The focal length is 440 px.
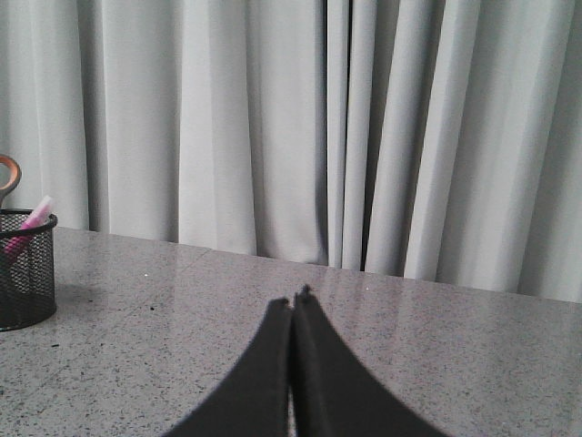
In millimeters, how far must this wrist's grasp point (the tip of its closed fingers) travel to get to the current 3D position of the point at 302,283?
486

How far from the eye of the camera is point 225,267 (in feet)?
2.06

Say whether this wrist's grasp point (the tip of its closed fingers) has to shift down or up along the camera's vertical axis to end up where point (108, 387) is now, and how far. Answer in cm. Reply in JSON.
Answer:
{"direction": "down", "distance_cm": 10.7}

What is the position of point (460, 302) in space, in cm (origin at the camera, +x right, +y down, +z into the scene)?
(21.8, 12.2, 58.7)

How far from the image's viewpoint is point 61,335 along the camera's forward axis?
41.3 centimetres

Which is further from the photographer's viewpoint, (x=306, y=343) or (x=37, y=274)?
(x=37, y=274)

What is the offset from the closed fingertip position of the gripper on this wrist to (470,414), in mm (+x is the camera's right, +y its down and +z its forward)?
(140, 133, 243)

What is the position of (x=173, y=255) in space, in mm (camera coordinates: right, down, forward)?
(-178, 68, 653)

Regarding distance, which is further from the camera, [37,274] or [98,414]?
[37,274]

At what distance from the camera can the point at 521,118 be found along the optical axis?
60.1 cm

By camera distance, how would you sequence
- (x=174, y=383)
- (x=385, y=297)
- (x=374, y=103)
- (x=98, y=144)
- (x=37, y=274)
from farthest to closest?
(x=98, y=144) > (x=374, y=103) > (x=385, y=297) > (x=37, y=274) > (x=174, y=383)

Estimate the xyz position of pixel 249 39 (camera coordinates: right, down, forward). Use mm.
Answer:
(-67, -252, 665)

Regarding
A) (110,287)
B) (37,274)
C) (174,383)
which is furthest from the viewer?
(110,287)

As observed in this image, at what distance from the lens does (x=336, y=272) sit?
0.65 m

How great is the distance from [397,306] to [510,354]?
0.443ft

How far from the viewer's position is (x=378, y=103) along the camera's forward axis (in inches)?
25.78

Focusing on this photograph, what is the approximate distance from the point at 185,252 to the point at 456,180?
41.5cm

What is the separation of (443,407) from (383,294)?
0.23 m

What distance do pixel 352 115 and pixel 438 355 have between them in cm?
35.1

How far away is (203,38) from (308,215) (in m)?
0.30

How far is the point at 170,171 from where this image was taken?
2.403ft

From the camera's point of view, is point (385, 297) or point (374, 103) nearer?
point (385, 297)

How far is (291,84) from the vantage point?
0.67 m

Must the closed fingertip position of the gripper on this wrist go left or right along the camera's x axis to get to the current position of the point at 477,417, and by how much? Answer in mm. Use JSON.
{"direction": "right", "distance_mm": 146}

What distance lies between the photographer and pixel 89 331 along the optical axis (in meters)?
0.42

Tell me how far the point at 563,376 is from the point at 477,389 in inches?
3.98

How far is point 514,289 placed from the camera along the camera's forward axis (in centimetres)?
66.8
